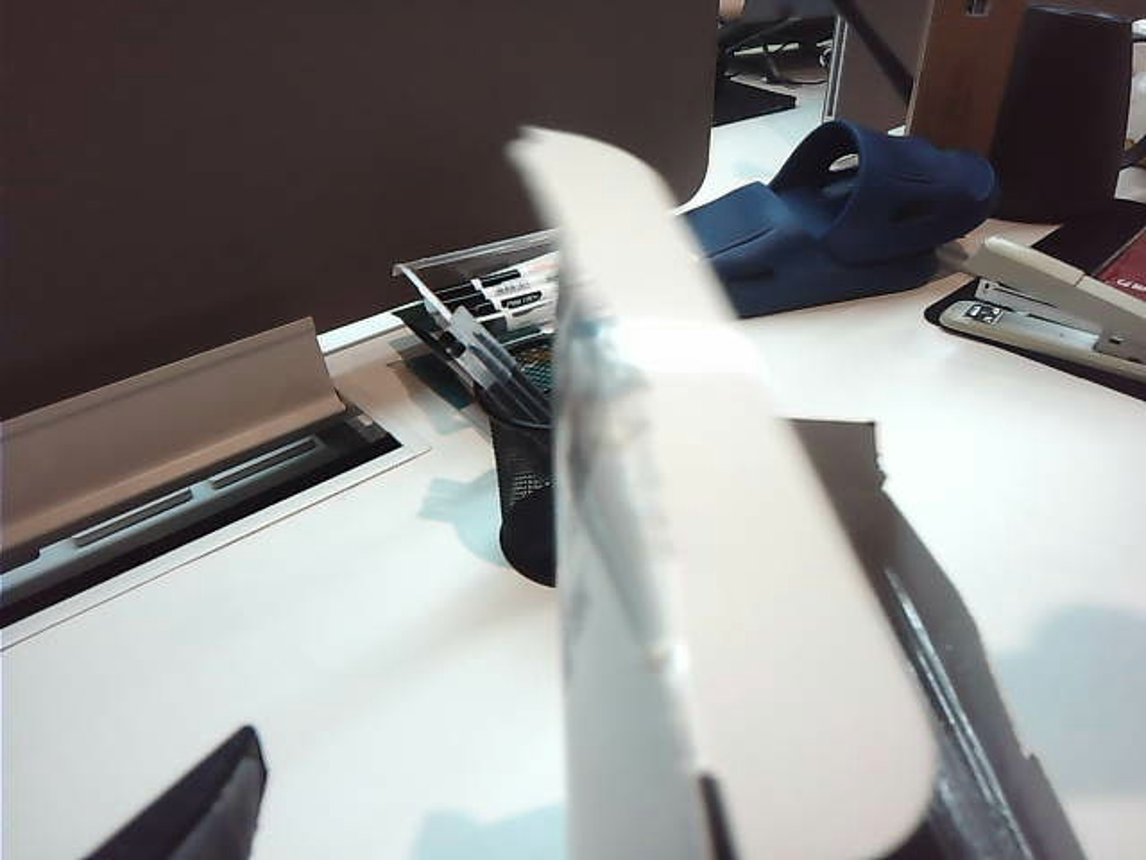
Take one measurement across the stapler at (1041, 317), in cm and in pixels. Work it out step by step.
Physical span ≈ 6.2 cm
Edge pixels: (1033, 350), (1057, 260)
Apparent span = √((1057 - 1033)² + (350 - 260)²) = 93 px
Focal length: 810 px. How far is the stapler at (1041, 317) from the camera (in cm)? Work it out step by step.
Distance = focal length × physical span / apparent span = 810 × 6.2 / 93 = 54.0 cm
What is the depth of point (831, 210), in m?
0.626
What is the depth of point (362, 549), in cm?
43.5
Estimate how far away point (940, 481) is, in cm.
46.4
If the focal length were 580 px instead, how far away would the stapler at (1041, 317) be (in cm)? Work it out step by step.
Distance = focal length × physical span / apparent span = 580 × 6.2 / 93 = 38.7 cm
